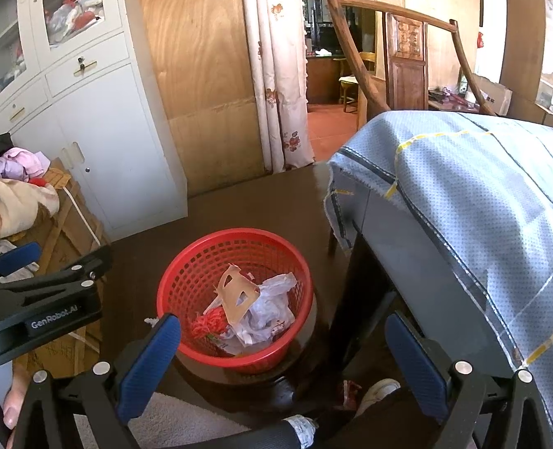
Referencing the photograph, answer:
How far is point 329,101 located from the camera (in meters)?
3.061

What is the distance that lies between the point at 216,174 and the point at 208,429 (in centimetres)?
155.9

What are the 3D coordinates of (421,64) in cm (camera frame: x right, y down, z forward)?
(46.2, -53.4, 61.1)

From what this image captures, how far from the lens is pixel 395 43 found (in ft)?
1.833

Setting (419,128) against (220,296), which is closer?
(419,128)

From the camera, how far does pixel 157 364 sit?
0.255 ft

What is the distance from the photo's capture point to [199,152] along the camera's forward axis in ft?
4.884

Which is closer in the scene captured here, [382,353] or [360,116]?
[382,353]

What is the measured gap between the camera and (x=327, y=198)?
0.283 metres

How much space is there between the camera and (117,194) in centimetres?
107.7

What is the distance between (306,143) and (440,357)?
1.723 meters

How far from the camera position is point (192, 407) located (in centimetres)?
23.0

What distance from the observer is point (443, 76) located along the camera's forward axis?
1548mm

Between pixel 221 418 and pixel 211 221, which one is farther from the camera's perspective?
pixel 211 221

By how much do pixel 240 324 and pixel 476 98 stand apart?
3.245ft

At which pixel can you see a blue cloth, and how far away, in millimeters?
[489,210], 109 millimeters

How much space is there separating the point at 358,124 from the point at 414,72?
1.749 metres

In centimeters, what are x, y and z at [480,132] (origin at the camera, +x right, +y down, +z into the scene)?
(20.0, -9.7, 17.9)

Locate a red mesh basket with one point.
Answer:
(200,263)
